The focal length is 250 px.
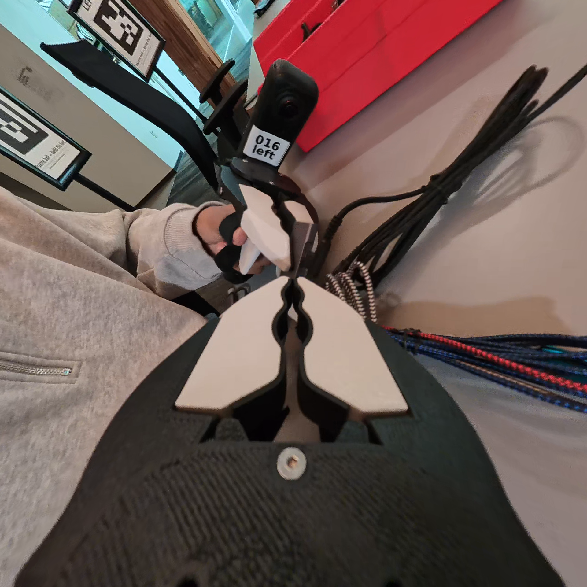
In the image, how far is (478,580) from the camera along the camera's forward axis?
38 mm

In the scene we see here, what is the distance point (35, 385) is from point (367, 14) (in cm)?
45.9

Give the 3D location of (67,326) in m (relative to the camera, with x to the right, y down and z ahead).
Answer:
(-0.226, 0.033, 0.245)

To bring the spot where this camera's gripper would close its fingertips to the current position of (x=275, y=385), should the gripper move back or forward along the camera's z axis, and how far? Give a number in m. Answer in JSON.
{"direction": "back", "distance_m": 0.075}

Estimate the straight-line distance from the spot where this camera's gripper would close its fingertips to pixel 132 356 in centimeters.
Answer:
22.6

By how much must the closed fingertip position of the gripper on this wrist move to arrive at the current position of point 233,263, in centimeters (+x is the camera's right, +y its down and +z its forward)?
(-5.7, -2.1, 8.7)

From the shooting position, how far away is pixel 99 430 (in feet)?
0.716

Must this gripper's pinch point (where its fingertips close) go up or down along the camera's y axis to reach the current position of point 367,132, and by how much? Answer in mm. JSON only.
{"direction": "up", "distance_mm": 189}

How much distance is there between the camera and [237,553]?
0.129ft

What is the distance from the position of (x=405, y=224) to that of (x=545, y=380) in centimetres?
12.1

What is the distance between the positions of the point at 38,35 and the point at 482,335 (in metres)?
4.760

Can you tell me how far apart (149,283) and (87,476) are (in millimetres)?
332

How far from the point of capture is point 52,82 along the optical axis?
2.715m

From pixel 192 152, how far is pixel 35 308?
89.8 centimetres

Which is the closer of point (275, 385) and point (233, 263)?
point (275, 385)

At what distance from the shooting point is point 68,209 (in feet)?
11.115

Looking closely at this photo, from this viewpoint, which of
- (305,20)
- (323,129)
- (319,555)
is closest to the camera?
(319,555)

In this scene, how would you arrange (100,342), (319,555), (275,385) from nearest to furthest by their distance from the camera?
(319,555) < (275,385) < (100,342)

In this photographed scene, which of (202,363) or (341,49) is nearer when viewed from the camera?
(202,363)

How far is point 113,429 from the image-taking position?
0.195 ft

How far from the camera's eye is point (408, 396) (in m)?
0.069

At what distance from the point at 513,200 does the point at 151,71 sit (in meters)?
1.684

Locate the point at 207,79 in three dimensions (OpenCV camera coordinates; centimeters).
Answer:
(-49.9, -123.8, 142.8)

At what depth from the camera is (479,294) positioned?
0.529 feet

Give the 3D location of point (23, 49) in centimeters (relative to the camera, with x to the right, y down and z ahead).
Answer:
(-274.9, -248.4, 251.2)

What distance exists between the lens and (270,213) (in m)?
0.191

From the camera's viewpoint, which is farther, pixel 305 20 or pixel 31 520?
pixel 305 20
